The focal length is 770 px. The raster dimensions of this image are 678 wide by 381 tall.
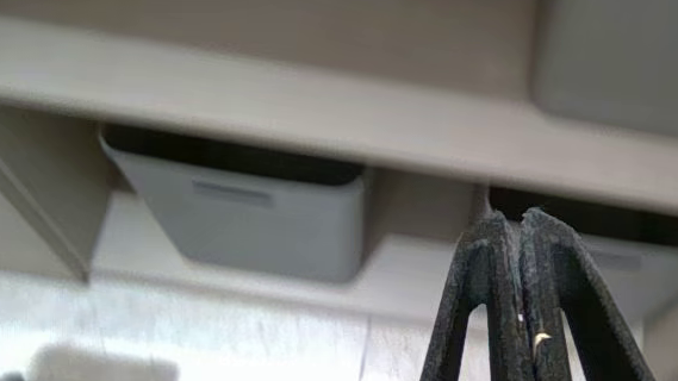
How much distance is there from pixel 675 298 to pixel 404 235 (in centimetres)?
35.9

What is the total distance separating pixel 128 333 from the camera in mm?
1018

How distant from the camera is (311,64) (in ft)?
2.20

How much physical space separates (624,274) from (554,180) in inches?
9.10

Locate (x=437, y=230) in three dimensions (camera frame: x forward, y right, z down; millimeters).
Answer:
(1032, 134, 54)

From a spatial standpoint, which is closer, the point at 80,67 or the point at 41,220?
the point at 80,67

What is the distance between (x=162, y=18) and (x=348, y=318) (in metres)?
0.48

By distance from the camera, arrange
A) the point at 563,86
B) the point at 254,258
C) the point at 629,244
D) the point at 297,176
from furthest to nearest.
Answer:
the point at 254,258
the point at 297,176
the point at 629,244
the point at 563,86

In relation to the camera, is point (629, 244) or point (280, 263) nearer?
point (629, 244)

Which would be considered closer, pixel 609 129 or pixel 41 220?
pixel 609 129

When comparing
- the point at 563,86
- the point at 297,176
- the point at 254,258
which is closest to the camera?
the point at 563,86

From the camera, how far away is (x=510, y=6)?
0.70m

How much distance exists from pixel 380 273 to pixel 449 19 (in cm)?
41.4

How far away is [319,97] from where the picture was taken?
65.5 centimetres

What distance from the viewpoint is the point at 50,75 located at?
66.6 cm

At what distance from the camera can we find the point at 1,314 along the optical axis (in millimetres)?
1033

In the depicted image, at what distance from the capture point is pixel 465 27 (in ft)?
2.25

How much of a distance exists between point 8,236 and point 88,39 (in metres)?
0.33

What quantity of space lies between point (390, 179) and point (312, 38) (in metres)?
0.40

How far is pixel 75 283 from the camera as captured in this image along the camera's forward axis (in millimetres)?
1045

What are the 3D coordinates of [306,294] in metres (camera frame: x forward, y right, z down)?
(1.007, -0.040, 0.136)

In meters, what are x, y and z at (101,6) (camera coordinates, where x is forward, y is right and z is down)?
(0.696, -0.195, -0.152)

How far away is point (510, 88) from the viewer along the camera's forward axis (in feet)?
2.16
